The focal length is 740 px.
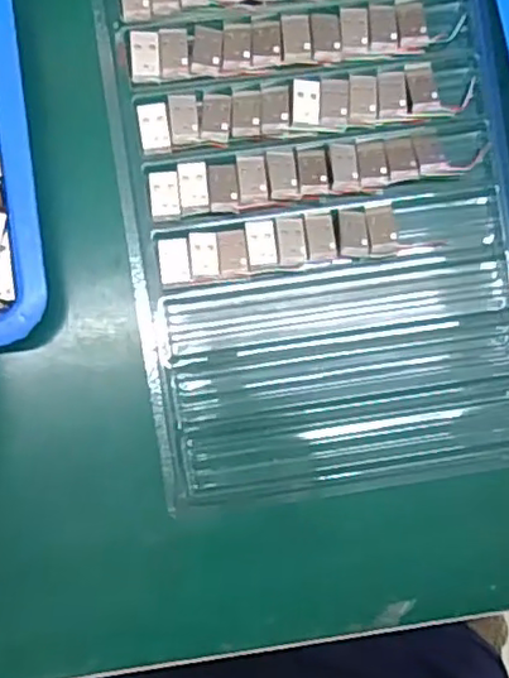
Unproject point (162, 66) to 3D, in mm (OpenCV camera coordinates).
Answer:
(-38, -113, 313)

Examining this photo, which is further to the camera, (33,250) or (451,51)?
(451,51)

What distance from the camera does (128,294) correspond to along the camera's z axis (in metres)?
0.32

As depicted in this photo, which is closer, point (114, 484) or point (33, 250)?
point (33, 250)

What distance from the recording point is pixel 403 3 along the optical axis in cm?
32.2

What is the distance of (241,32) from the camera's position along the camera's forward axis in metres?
0.32

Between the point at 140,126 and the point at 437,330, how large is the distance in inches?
6.01

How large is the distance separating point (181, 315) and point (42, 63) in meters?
0.13

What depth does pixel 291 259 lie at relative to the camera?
1.024 feet

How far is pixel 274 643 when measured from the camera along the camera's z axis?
0.31 m

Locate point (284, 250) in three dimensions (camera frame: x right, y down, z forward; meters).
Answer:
(0.013, -0.037, 0.311)

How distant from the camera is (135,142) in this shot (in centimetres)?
31.2

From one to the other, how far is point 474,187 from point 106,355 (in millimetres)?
173

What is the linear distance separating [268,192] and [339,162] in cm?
3.3

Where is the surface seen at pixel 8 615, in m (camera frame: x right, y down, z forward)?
(-0.107, 0.120, 0.316)

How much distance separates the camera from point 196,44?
31.3cm

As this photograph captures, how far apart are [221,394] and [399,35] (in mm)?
169

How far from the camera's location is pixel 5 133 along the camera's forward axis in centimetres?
29.0

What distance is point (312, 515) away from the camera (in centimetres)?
32.1

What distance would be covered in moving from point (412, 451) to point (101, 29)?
223 mm
